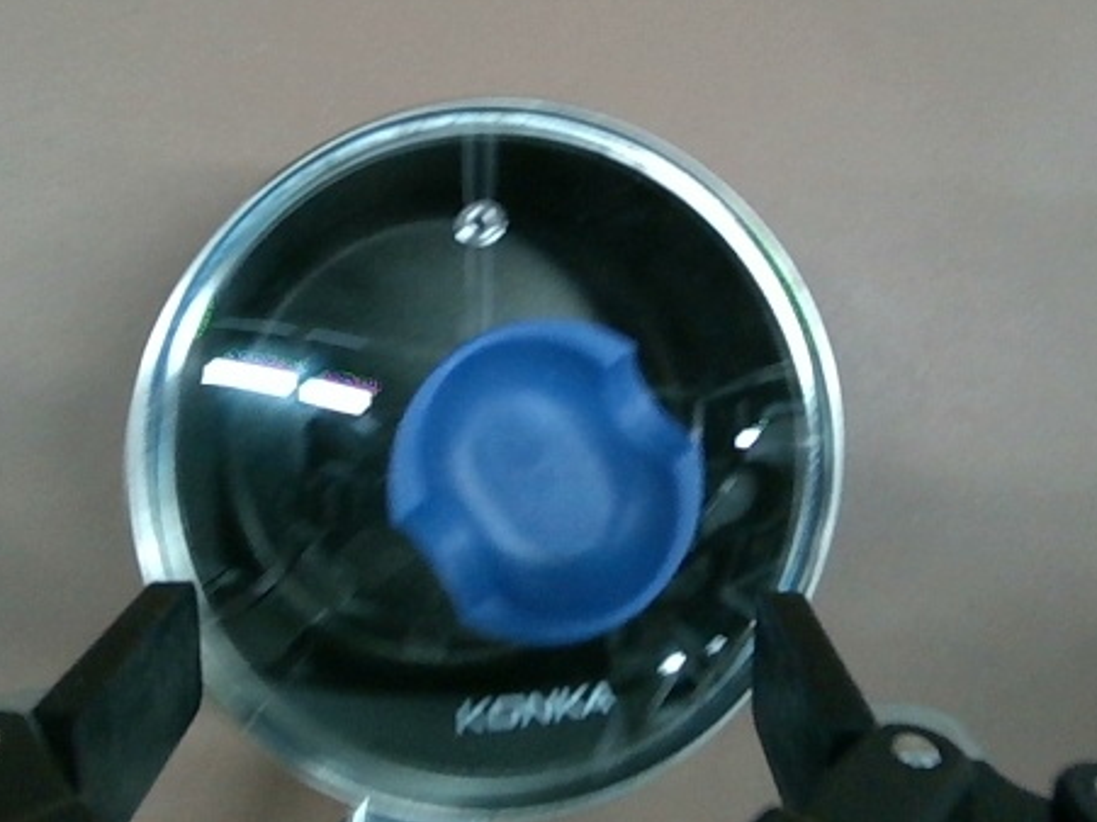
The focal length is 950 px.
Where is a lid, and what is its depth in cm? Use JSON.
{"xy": [473, 290], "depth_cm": 25.3}
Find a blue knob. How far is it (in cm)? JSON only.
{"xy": [543, 473], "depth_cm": 18.3}
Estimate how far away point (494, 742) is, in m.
0.220
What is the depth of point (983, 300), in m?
0.350
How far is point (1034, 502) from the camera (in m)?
0.346
